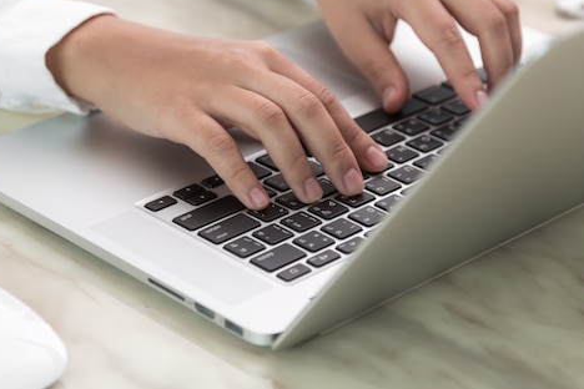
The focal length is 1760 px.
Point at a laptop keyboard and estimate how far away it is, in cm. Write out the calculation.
Location: (330, 217)
Endpoints: (207, 242), (467, 117)
Apparent size = √((467 − 207)² + (242 − 117)²) = 288 px
Physical size ≈ 15.5 cm
Distance from the camera = focal length × physical size / apparent size = 1760 × 15.5 / 288 = 94.7 cm
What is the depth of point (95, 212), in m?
0.958
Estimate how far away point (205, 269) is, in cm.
89.8
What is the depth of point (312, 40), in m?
1.196
